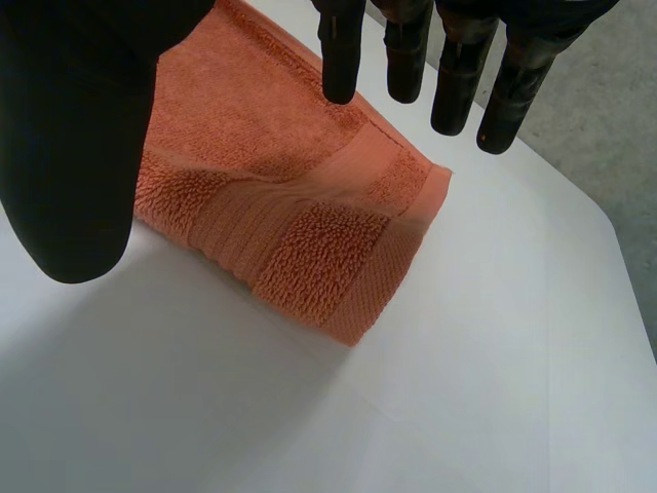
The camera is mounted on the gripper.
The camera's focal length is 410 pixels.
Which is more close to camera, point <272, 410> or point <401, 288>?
point <272, 410>
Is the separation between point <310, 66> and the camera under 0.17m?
no
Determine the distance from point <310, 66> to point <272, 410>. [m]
0.231m
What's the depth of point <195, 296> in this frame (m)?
0.148m
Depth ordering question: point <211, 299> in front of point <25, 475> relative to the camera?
no
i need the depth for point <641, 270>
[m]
0.608m
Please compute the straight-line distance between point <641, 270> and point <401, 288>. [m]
0.592m
